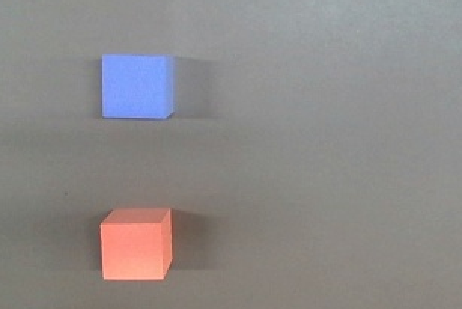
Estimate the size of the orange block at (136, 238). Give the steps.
Physical size ~ 7.4 cm
Endpoints: (136, 208), (136, 279)
Size in the image = 279 - 208 = 71 px
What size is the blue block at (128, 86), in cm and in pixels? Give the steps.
Physical size ~ 6.6 cm
Endpoints: (103, 86), (172, 86)
Size in the image = 172 - 103 = 69 px
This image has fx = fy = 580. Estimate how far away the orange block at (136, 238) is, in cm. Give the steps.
Depth = focal length * physical size / size in the image = 580 * 7.4 / 71 = 60.5 cm
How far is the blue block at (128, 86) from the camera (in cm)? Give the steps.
Depth = focal length * physical size / size in the image = 580 * 6.6 / 69 = 55.5 cm
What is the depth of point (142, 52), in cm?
61.3
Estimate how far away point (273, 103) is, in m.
0.627
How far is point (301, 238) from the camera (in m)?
0.658
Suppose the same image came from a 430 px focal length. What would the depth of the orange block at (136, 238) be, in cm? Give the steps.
Depth = focal length * physical size / size in the image = 430 * 7.4 / 71 = 44.8 cm
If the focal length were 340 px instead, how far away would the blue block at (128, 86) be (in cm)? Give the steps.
Depth = focal length * physical size / size in the image = 340 * 6.6 / 69 = 32.5 cm
